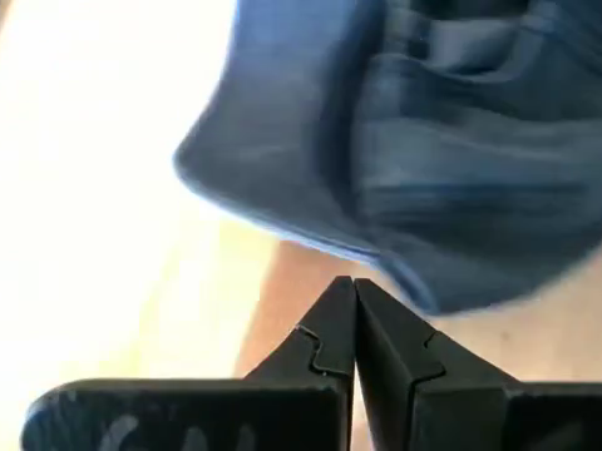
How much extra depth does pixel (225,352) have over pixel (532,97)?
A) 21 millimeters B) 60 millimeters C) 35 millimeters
B) 60 millimeters
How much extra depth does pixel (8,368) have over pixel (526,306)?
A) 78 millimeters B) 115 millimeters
B) 115 millimeters
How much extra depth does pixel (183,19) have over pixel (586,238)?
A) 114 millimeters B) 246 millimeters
A) 114 millimeters
